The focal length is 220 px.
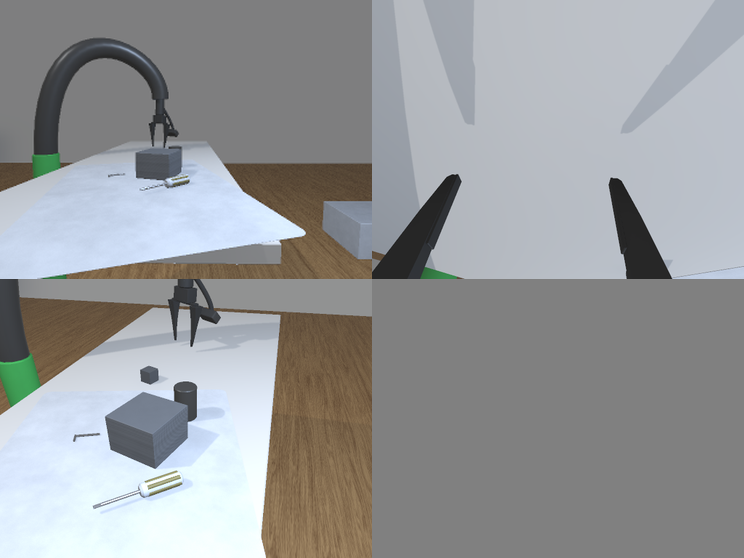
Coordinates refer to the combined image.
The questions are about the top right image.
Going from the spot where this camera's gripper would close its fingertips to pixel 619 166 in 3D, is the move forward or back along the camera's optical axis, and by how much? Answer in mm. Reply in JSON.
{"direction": "forward", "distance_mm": 19}

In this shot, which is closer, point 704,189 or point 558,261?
point 704,189

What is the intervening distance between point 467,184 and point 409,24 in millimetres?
90

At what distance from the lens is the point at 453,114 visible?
0.094 m

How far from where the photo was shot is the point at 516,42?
7.1cm

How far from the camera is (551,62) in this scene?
75 millimetres

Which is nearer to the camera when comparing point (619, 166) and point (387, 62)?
point (387, 62)

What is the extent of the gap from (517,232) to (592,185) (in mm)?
92

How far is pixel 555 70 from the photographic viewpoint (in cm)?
7.7

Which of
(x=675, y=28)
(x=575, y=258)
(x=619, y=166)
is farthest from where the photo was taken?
(x=575, y=258)

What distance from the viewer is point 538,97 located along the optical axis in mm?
86

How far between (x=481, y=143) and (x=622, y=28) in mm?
77

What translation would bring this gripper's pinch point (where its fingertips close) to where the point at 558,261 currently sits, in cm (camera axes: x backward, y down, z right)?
(-13.8, 11.1, 1.1)

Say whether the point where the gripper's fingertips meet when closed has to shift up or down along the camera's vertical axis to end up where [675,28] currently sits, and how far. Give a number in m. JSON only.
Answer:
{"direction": "up", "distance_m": 0.050}

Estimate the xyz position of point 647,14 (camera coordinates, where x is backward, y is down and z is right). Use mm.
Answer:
(-63, -36, 26)

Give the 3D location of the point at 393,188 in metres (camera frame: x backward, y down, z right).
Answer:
(-0.141, 0.032, -0.105)

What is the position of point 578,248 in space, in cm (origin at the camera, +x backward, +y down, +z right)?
(-20.4, 10.1, 1.9)

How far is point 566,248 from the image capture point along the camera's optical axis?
20.4 cm

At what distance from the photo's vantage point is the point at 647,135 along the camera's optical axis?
0.320ft

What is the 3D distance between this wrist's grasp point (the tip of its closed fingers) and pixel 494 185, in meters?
0.048

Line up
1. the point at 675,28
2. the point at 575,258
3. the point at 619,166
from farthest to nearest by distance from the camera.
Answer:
the point at 575,258 → the point at 619,166 → the point at 675,28

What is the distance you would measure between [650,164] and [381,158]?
141mm

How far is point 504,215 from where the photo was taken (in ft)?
0.527

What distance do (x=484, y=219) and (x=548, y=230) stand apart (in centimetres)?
4.9

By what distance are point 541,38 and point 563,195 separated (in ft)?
0.310

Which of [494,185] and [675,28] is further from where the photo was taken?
[494,185]

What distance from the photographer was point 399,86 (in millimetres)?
85
